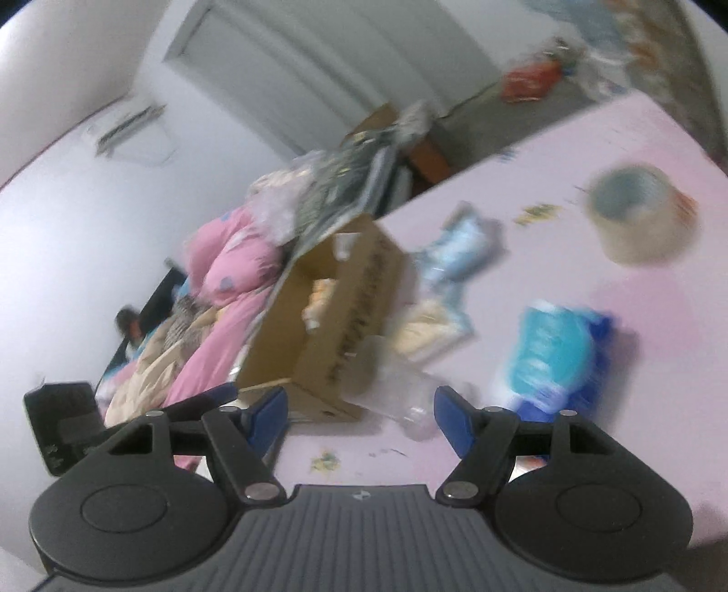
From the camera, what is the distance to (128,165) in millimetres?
2218

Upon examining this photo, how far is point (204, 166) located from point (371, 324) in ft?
10.202

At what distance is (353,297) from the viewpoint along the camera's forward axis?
45.6 cm

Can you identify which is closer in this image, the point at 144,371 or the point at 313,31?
the point at 144,371

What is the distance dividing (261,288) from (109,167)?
2.515 m

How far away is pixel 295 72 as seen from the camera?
2.433 metres

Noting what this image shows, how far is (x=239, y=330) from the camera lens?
2.460ft

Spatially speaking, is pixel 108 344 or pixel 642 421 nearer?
pixel 642 421

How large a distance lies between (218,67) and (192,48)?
1.238 feet

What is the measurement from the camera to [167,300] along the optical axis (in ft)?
6.881

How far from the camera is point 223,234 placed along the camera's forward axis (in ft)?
3.835

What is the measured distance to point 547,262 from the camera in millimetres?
335

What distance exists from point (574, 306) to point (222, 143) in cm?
328.4

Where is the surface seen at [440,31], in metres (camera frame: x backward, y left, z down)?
(-1.913, -0.602, -2.175)

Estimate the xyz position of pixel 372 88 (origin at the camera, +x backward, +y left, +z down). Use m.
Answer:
(-2.429, -0.083, -1.894)

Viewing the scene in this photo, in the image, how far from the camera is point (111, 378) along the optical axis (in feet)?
3.838

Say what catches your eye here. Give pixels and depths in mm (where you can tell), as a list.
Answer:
- blue-and-teal packet (555, 355): 213 mm
- light-blue packet (455, 260): 408 mm
- clear plastic bag (401, 392)
- tape roll (642, 214)
- cardboard box (360, 310): 458 mm

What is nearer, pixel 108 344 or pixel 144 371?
pixel 144 371
